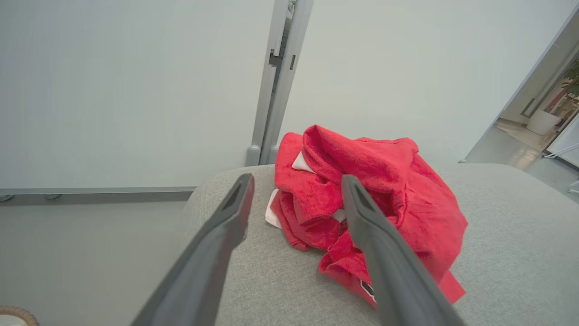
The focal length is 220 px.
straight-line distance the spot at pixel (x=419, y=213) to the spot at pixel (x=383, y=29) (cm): 56
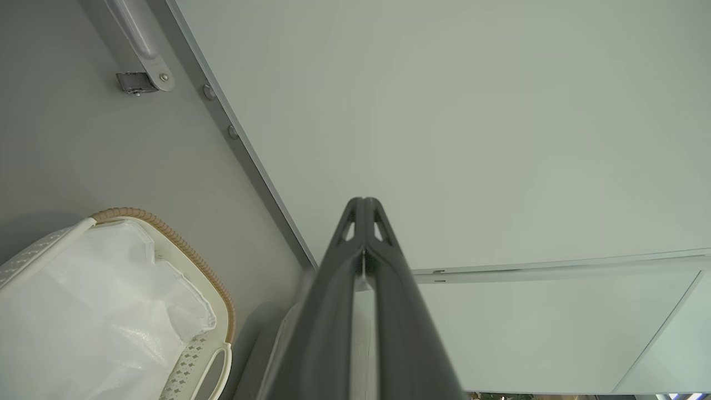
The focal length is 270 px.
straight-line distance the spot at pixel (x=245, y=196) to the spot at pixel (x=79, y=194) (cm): 37
